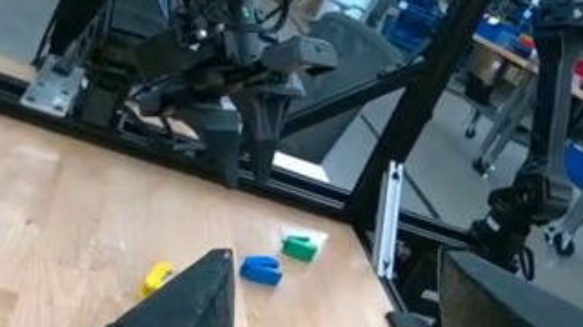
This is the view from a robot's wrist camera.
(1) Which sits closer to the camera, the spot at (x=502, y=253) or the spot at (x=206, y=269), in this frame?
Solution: Measured from the camera, the closer of the spot at (x=502, y=253) and the spot at (x=206, y=269) is the spot at (x=206, y=269).
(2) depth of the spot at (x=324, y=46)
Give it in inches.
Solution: The depth of the spot at (x=324, y=46) is 17.6 inches.
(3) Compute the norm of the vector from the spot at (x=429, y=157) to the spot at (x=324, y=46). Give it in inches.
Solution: As the crow flies, the spot at (x=429, y=157) to the spot at (x=324, y=46) is 165.9 inches.
